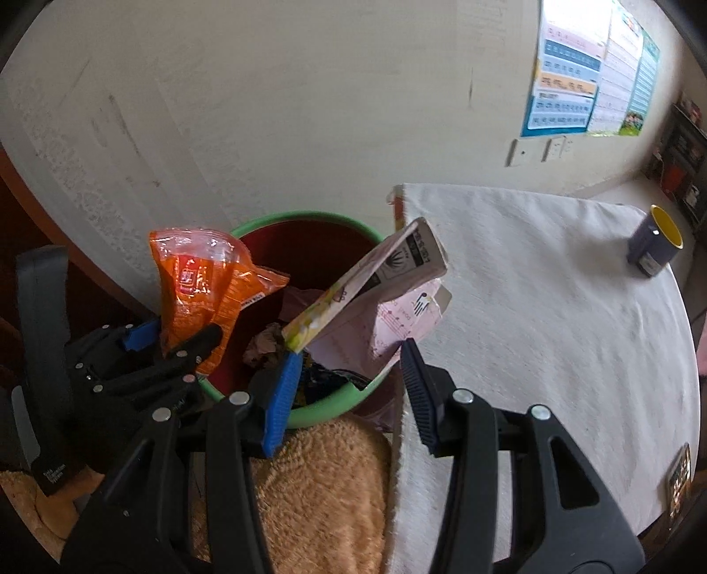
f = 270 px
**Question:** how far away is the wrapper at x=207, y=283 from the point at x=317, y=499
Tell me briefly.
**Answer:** approx 7.1 in

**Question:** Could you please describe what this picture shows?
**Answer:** Black gripper jaws are in front of a green-rimmed bin holding packaging and other waste, beside a table covered with a white cloth, with posters on the wall behind.

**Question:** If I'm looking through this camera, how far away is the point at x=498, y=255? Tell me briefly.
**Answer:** Looks like 11.1 in.

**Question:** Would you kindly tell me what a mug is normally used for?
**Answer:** Drinking beverages

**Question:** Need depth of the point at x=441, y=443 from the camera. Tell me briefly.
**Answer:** Around 2.5 in.

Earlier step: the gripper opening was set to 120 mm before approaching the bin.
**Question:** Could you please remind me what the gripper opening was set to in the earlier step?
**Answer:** The gripper opening was set to 120 mm.

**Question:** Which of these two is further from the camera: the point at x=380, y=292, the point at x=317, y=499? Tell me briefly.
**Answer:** The point at x=317, y=499 lies farther out.

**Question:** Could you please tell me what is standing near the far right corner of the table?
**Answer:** A dark blue mug

